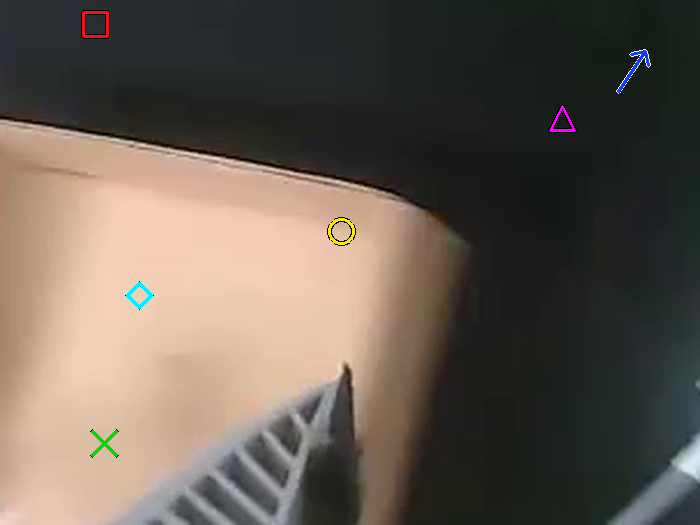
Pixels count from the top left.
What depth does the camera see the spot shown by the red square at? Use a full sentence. In this image, the depth of the spot shown by the red square is roughly 35.8 centimetres.
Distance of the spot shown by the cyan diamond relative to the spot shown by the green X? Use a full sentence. The estimated distance from the spot shown by the cyan diamond to the spot shown by the green X is 4.5 centimetres.
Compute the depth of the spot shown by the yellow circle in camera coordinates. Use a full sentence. In camera coordinates, the spot shown by the yellow circle has a depth of 30.5 centimetres.
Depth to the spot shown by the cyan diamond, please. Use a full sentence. In this image, the depth of the spot shown by the cyan diamond is roughly 33.0 centimetres.
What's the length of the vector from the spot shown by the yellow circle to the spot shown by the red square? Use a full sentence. The real-world distance between the spot shown by the yellow circle and the spot shown by the red square is approximately 12.0 centimetres.
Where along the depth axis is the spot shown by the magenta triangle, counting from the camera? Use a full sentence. Measured from the camera, the spot shown by the magenta triangle is 28.9 centimetres away.
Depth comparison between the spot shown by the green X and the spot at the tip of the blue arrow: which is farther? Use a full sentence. Comparing the spot shown by the green X with the spot at the tip of the blue arrow, the object at greater depth is the spot shown by the green X.
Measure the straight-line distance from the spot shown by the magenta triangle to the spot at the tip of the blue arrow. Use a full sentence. Measured point to point, the spot shown by the magenta triangle and the spot at the tip of the blue arrow are 2.9 centimetres apart.
